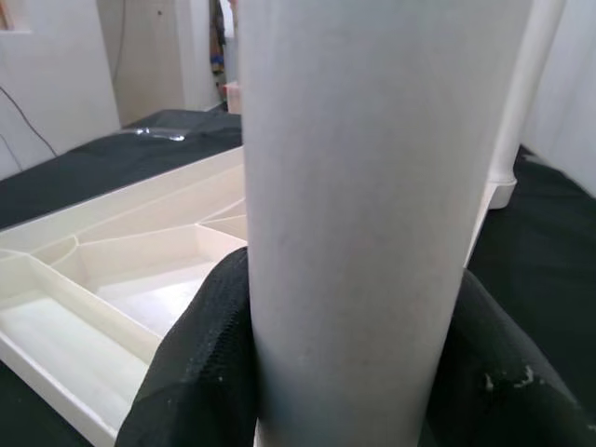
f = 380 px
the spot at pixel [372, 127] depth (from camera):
4.9 cm
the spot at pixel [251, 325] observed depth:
6.5 cm
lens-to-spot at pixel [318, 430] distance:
6.4 cm
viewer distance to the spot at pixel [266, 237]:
5.6 cm
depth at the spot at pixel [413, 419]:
6.6 cm
